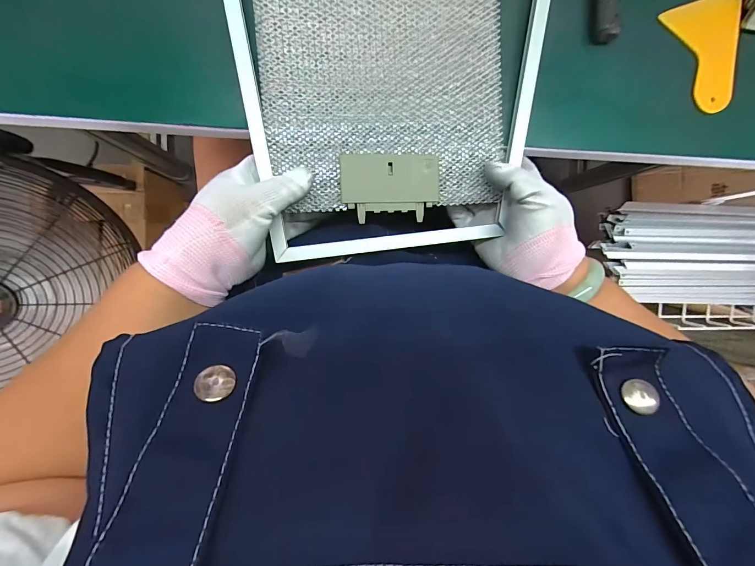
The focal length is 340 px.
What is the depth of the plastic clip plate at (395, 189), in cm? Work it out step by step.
Edge pixels: (340, 189), (439, 189)
True size ≈ 8.6 cm
Size in the image = 439 - 340 = 99 px
Depth = focal length · true size / size in the image = 340 · 8.6 / 99 = 29.5 cm
